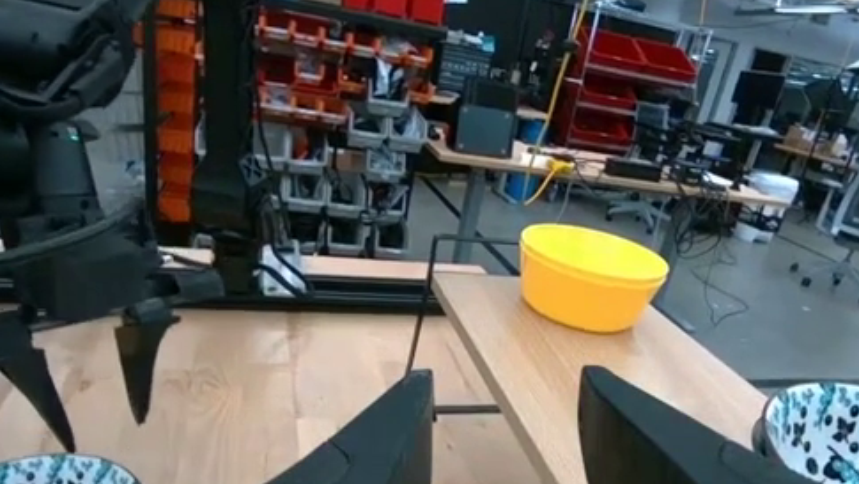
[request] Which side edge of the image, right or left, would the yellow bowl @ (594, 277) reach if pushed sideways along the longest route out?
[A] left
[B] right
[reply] A
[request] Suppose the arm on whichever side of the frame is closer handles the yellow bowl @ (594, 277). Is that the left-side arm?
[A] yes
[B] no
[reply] B
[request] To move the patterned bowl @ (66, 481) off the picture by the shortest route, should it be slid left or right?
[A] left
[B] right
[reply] A
